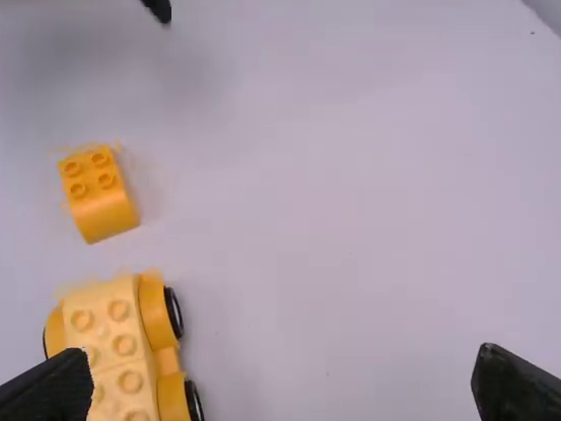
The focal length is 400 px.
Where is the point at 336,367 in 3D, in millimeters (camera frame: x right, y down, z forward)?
(30, 84, 209)

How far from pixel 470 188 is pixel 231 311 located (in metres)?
0.179

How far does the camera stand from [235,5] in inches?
13.96

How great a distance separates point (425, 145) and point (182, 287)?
0.636ft

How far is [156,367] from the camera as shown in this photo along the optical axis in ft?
0.588

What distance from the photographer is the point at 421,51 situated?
338mm

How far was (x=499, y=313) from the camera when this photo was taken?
0.228 m

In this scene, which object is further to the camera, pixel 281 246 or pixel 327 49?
pixel 327 49

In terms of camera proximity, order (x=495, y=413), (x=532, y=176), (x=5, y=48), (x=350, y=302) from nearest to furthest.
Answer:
(x=495, y=413)
(x=350, y=302)
(x=532, y=176)
(x=5, y=48)

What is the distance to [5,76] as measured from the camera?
29.9 centimetres

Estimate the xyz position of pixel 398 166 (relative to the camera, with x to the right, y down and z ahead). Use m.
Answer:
(0.081, -0.030, 0.276)

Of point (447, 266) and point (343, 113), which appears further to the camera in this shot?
point (343, 113)

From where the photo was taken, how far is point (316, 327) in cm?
21.9

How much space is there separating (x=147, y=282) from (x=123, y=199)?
0.059 m

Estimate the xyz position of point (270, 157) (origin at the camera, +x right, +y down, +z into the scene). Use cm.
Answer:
(-0.7, -3.6, 27.4)

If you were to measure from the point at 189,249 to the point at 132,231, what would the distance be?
0.037 meters

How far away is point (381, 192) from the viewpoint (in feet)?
0.869

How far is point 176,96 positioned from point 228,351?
18.9 cm

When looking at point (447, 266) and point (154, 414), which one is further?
point (447, 266)

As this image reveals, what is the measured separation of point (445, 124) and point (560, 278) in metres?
0.130

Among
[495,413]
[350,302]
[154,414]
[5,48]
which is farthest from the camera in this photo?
[5,48]

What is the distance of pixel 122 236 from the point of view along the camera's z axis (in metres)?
0.240

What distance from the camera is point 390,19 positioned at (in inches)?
14.02
